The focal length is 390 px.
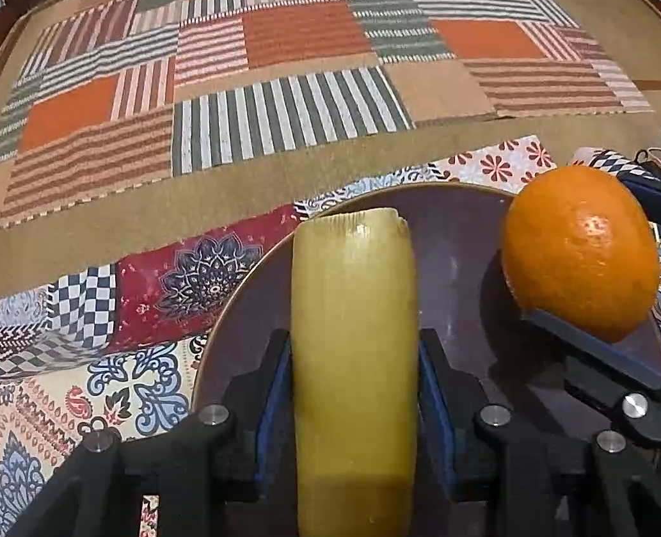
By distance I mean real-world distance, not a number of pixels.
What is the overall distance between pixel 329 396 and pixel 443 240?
0.086 meters

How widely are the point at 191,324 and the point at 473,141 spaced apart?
15.04 inches

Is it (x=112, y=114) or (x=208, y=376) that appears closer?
(x=208, y=376)

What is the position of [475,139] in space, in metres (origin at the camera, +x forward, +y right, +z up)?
(0.444, 0.178, 0.159)

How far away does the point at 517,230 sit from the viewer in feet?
0.387

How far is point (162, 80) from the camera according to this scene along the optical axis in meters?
0.489

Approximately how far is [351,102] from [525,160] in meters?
0.231

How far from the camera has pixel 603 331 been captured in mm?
103

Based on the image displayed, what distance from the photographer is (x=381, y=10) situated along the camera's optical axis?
1.833ft

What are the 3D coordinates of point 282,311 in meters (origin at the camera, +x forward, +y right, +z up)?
(0.144, -0.018, -0.016)

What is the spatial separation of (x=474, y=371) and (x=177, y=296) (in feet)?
0.994

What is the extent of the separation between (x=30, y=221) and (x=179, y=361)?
41.3 cm

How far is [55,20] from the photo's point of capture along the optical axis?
0.605 meters

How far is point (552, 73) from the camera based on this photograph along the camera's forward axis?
510 millimetres

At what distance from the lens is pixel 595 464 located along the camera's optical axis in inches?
2.27

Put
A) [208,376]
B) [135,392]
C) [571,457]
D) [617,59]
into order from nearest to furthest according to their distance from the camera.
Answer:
[571,457] < [208,376] < [135,392] < [617,59]

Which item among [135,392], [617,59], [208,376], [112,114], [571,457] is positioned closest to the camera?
[571,457]

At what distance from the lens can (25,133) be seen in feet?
1.514

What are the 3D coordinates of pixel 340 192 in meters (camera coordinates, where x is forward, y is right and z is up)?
(0.410, 0.010, 0.080)

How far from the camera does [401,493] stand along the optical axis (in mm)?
98

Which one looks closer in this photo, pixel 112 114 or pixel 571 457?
pixel 571 457

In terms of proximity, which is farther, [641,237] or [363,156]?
[363,156]

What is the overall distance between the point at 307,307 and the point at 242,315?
0.045 meters
